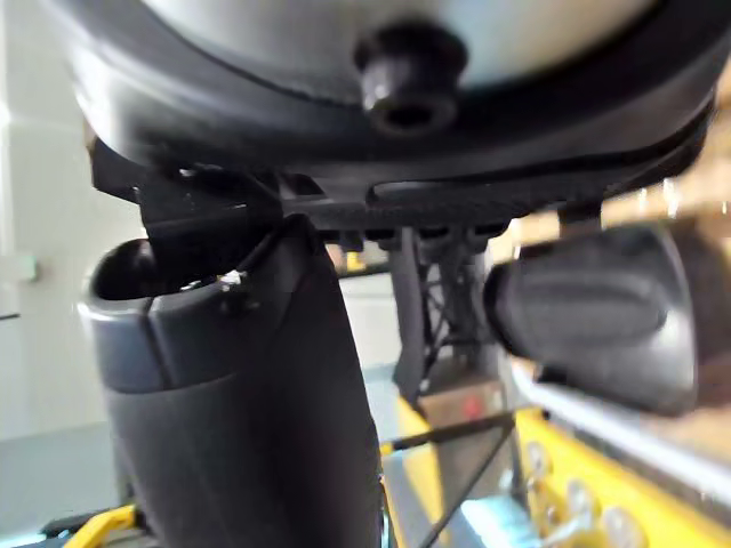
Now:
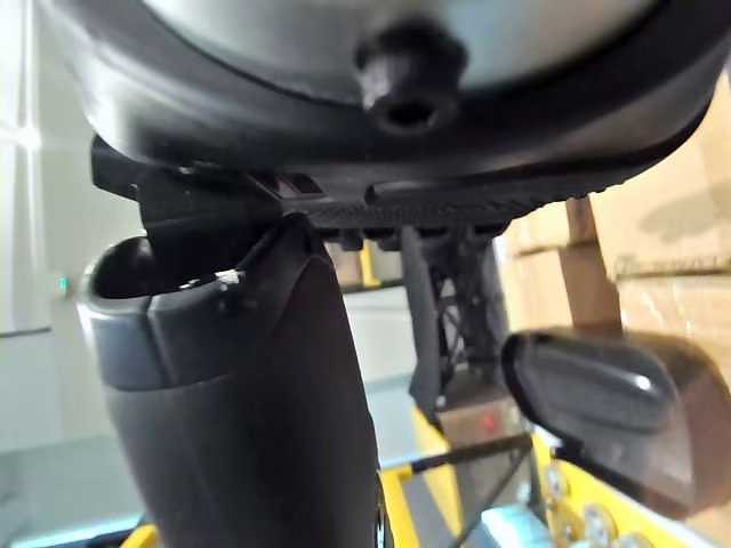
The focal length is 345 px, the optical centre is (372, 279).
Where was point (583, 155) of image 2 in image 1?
on the gripper
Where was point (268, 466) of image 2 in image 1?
on the gripper
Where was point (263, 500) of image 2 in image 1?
on the gripper
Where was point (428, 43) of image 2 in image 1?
on the gripper
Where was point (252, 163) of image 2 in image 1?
on the gripper
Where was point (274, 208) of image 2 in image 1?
on the gripper
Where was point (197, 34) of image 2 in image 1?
on the gripper
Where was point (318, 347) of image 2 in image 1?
on the gripper
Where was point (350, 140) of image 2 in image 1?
on the gripper
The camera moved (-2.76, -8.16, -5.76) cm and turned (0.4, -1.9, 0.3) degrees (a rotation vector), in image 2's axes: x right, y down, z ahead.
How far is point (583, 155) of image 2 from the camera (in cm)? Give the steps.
Same point in image 1: it moves with the camera, so can't triangulate
Depth ~ 6.0 cm
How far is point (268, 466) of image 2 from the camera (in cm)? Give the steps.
Same point in image 1: it moves with the camera, so can't triangulate
Depth ~ 6.0 cm
